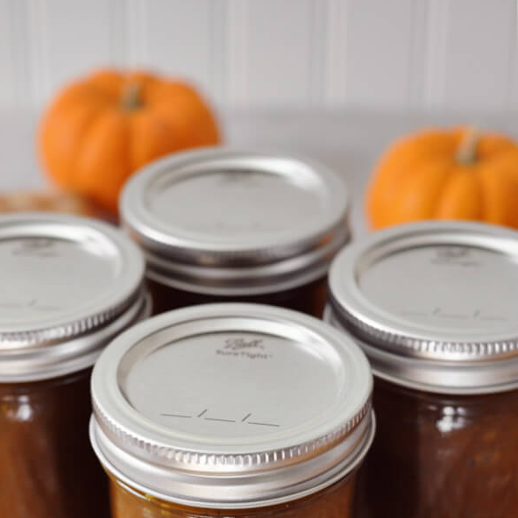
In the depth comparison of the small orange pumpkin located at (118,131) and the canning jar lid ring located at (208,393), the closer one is the canning jar lid ring.
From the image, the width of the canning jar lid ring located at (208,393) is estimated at 75 mm.
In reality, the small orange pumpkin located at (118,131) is 72 mm wide.
